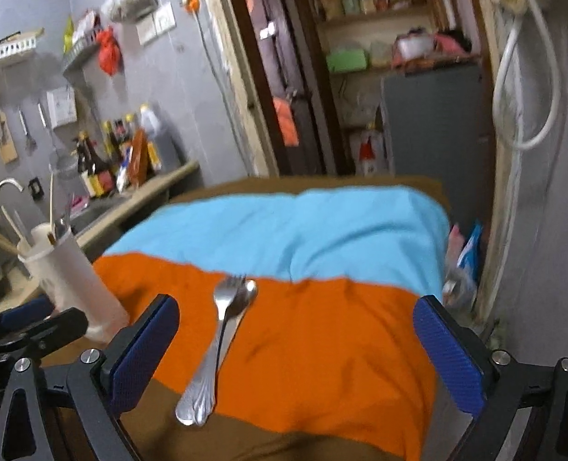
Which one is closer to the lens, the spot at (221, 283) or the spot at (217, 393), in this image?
spot at (217, 393)
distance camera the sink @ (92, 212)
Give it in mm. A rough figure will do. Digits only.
871
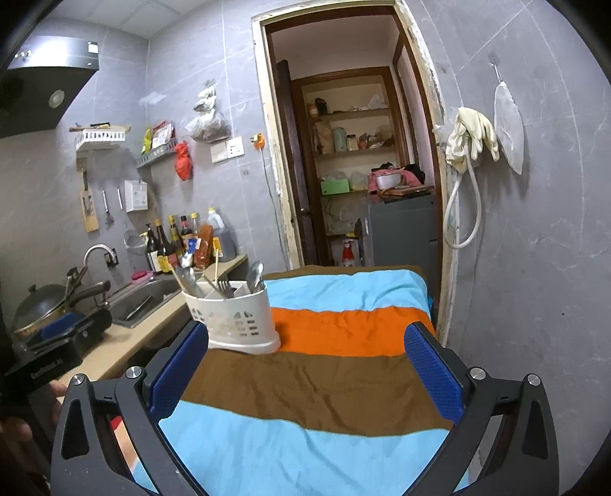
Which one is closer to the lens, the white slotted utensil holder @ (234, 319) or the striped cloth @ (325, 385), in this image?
striped cloth
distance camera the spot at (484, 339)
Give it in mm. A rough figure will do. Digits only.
722
